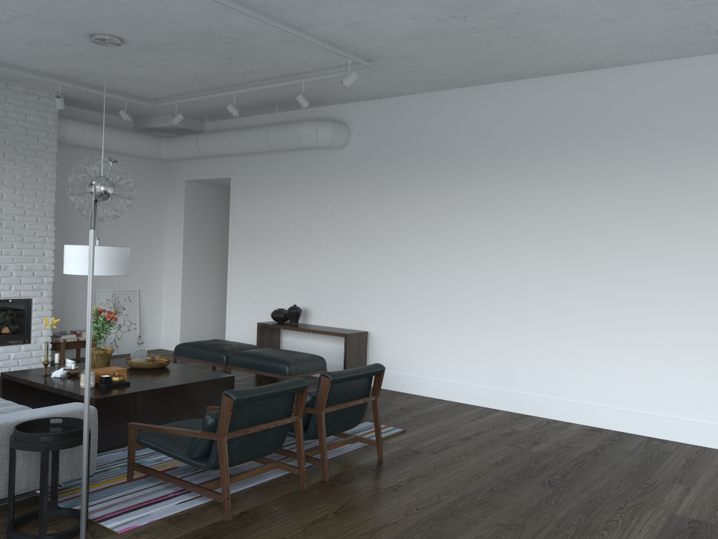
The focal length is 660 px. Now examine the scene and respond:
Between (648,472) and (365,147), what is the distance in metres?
4.44

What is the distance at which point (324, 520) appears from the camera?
3661mm

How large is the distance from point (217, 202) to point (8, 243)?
3.21m

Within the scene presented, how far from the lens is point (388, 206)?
24.0 feet

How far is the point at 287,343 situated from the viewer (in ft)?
26.9

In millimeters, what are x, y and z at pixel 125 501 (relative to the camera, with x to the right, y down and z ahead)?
(-1335, 1327, 3797)

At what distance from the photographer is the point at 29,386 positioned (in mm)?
5585

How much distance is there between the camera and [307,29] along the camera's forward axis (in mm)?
5188

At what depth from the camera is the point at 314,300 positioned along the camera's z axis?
796 centimetres

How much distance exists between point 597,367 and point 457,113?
9.40 ft

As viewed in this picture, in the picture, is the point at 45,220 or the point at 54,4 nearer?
the point at 54,4

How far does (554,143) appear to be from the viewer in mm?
6213

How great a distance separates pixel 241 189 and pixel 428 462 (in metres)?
5.06

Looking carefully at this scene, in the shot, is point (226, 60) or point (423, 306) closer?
point (226, 60)

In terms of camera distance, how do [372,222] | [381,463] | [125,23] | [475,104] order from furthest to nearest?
[372,222], [475,104], [125,23], [381,463]

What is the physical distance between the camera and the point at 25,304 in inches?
294

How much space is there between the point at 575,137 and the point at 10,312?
6.22 metres

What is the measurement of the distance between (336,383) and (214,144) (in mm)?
4973

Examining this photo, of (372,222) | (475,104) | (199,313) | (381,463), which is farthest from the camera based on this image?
(199,313)

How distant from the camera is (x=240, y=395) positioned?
3.64 metres

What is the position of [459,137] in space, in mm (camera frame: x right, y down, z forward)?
(1037, -1353, 6802)

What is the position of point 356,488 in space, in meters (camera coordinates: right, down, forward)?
(-0.02, 1.38, 4.18)

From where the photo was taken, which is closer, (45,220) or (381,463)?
(381,463)
